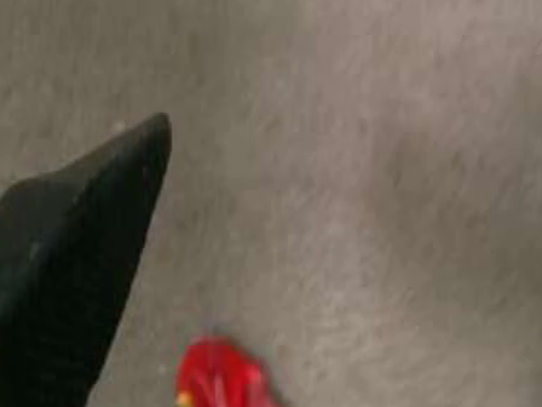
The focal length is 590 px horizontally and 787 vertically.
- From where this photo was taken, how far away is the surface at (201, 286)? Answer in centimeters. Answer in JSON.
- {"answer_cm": 24.7}
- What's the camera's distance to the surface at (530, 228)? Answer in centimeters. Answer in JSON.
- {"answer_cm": 23.0}
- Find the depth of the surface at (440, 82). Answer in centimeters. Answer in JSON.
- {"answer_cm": 24.0}
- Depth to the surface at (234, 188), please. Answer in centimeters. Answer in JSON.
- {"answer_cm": 24.8}
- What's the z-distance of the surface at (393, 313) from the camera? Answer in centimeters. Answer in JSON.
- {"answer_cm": 23.5}
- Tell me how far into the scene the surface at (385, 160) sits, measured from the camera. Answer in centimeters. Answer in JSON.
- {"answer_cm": 24.0}
